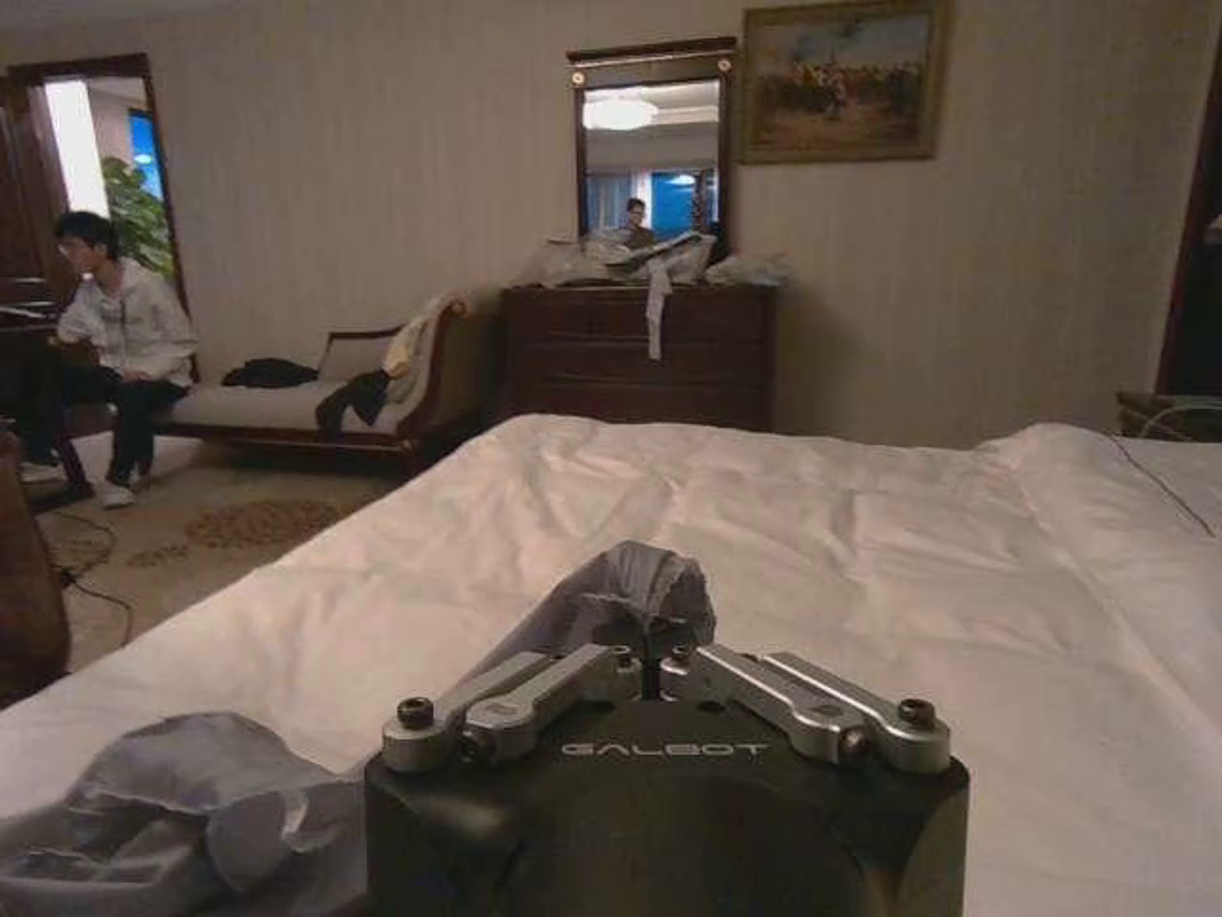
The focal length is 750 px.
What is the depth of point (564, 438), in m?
1.660
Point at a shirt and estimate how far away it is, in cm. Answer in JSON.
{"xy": [142, 333], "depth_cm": 347.8}
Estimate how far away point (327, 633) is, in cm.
79.8
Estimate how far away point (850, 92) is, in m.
3.187
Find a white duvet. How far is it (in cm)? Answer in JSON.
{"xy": [1024, 581], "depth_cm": 89.5}
